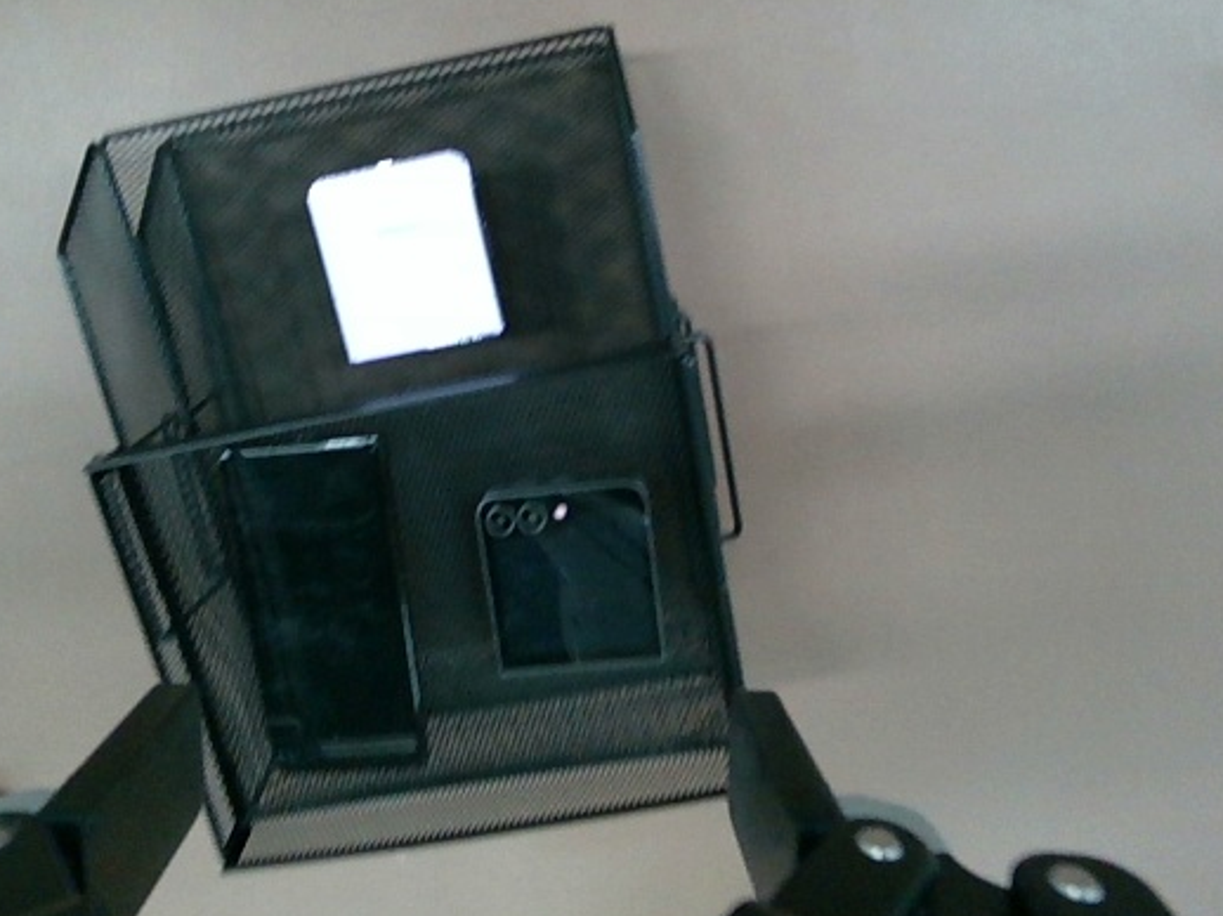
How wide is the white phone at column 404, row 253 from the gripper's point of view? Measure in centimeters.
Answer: Best guess: 9.0 cm.
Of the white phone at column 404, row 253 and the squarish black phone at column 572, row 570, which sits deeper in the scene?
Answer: It would be the white phone.
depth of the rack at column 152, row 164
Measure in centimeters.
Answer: 46.2 cm, roughly.
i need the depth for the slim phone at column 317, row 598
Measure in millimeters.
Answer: Roughly 450 mm.
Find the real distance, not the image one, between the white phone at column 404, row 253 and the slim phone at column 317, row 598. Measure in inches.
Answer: Roughly 7.3 in in a straight line.
